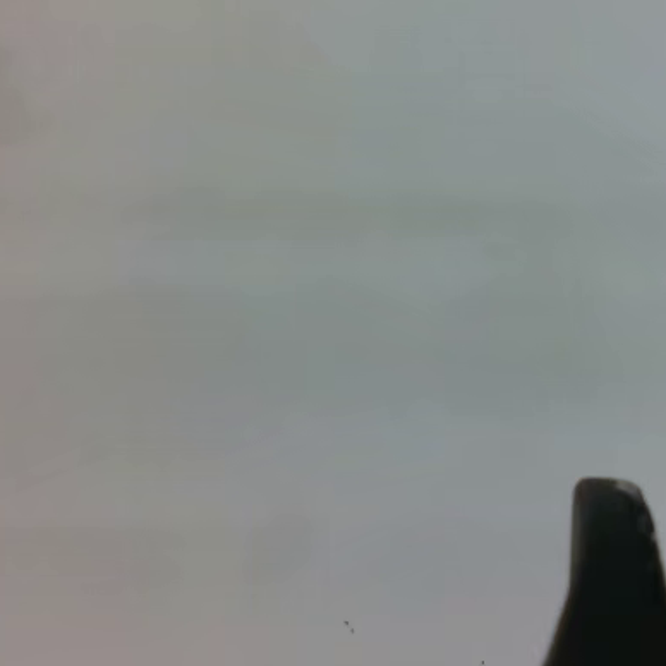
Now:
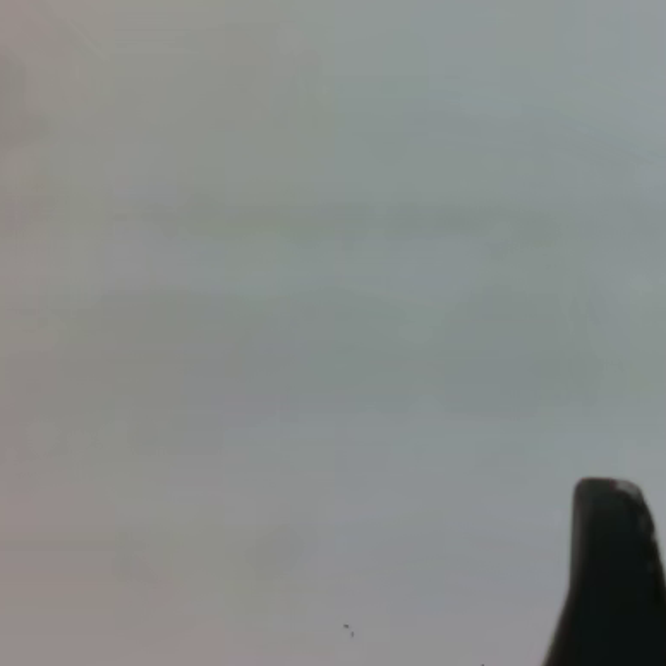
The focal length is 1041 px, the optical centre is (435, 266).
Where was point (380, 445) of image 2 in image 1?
[379, 442]
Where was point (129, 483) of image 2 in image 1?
[128, 479]
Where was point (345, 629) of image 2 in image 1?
[345, 625]
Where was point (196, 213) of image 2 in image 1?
[195, 209]
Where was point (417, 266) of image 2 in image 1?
[417, 263]
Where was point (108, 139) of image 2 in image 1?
[107, 135]
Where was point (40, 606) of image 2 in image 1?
[39, 603]
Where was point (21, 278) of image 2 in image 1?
[20, 275]
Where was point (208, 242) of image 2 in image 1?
[207, 239]
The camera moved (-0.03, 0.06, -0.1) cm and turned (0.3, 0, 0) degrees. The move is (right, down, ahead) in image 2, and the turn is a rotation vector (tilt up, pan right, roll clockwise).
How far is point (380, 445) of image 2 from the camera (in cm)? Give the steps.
In image 1: (379, 442)
Lens distortion: small
Without the rotation = (379, 442) rotated by (-0.3, 0, 0) degrees = (379, 448)
Shift in y = 448 − 445 = 3 px, too small to triangulate
Estimated depth ≈ 48.6 cm
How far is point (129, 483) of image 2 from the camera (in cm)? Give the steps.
In image 1: (128, 479)
Lens distortion: small
Without the rotation = (128, 479) rotated by (-0.3, 0, 0) degrees = (128, 485)
Shift in y = 485 − 483 = 2 px, too small to triangulate
Estimated depth ≈ 47.4 cm
